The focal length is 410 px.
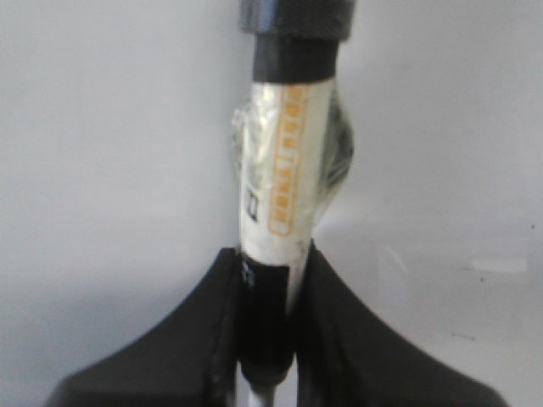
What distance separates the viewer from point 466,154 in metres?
0.136

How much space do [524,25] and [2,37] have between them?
0.511ft

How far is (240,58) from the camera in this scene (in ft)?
0.427

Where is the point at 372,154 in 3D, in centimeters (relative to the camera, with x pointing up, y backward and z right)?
(1.0, -13.6, 3.3)

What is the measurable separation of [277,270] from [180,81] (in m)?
0.070

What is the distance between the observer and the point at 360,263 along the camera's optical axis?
150 millimetres

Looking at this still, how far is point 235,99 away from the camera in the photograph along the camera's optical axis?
13.4 cm

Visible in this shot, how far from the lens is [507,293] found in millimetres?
154

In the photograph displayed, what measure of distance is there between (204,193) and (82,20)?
0.065m

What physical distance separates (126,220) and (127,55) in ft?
0.184

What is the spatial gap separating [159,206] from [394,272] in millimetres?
88

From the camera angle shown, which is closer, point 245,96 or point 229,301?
point 229,301

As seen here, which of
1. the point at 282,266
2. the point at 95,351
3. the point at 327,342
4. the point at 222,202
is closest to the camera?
the point at 327,342

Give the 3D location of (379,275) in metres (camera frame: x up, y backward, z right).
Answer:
(-0.033, -0.152, 0.039)

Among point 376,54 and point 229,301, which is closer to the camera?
point 229,301

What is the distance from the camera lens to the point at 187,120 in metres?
0.136

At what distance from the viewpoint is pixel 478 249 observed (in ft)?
0.485

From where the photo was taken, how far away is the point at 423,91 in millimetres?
129

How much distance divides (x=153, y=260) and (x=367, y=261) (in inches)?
3.09

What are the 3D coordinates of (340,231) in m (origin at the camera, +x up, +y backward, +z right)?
(-0.016, -0.146, 0.024)

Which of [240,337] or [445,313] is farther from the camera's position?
[445,313]

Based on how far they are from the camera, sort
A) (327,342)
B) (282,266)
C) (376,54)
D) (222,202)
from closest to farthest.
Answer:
(327,342) → (282,266) → (376,54) → (222,202)

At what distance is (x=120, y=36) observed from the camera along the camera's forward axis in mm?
127
